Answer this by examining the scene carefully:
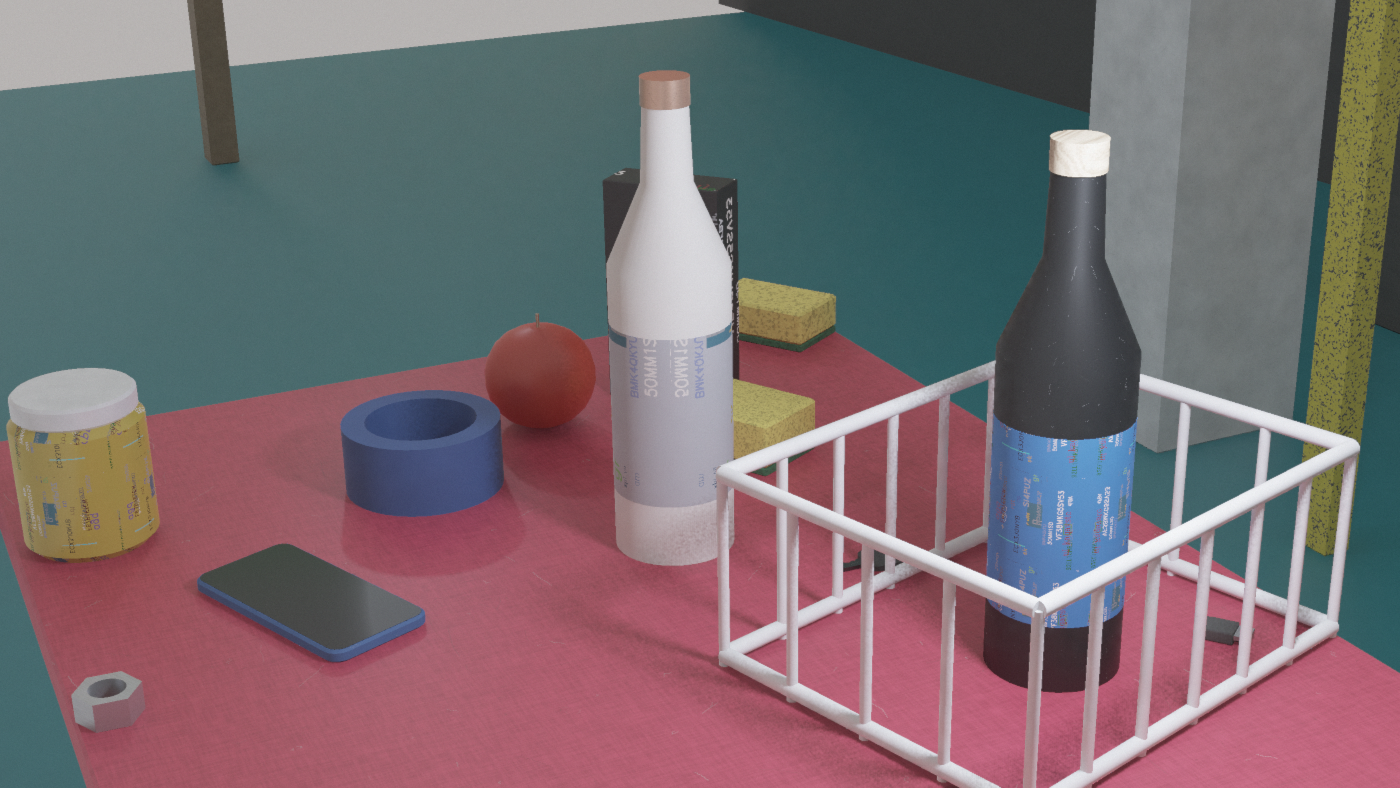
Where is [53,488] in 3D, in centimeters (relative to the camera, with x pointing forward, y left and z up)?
(120.4, 40.2, -5.9)

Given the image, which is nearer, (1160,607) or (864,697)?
(864,697)

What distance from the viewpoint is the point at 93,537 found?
1219 millimetres

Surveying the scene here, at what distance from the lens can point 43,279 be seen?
12.330ft

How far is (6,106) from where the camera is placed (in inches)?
203.28

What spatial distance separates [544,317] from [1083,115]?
1.929m

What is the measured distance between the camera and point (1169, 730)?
100.7cm

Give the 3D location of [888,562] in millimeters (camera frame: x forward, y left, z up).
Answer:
(1171, -114, -102)

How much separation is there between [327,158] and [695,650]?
3659mm

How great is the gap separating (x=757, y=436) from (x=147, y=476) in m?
0.403

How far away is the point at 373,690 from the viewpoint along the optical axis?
1074 millimetres

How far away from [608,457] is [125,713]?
0.431m

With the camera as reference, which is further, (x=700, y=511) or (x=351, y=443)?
(x=351, y=443)

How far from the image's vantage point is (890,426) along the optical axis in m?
1.138

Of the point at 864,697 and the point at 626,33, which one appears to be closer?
the point at 864,697

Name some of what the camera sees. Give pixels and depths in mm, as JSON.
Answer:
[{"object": "sponge", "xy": [784, 315], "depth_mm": 1559}, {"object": "bottle", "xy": [669, 346], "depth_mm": 1158}]

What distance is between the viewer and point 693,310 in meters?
1.153

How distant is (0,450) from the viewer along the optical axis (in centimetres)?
140.2
